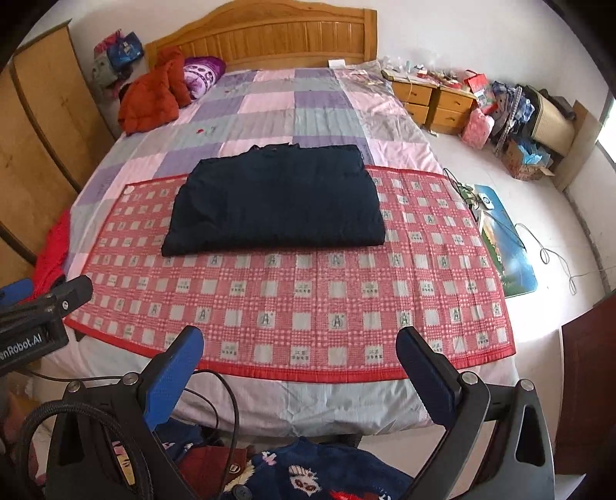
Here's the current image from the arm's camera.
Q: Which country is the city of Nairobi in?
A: Kenya
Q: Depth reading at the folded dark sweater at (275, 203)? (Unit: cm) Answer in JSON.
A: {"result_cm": 65}
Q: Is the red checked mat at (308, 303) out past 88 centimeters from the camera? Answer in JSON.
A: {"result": false}
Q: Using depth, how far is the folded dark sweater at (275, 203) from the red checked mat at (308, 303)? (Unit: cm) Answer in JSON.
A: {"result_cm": 29}
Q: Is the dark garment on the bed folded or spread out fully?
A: Folded
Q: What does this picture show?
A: A bedroom seen from above two black gripper arms, with a dark piece of clothing lying on a red and white checked cloth on a bed with a wooden headboard.
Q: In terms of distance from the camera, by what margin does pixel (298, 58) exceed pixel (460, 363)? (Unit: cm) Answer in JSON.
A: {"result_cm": 99}
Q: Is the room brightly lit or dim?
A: Brightly lit
